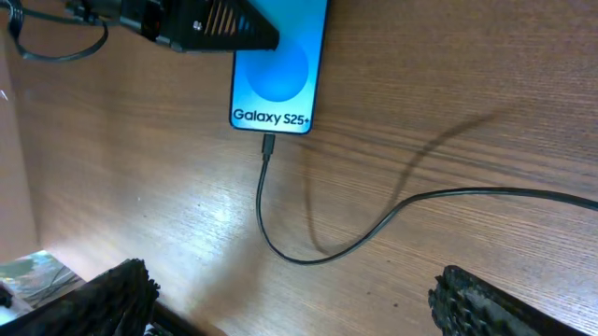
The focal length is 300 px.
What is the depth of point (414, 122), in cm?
24.4
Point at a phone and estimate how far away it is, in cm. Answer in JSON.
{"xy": [275, 75], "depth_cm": 26.2}
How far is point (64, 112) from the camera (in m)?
0.571
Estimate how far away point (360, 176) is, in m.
0.278
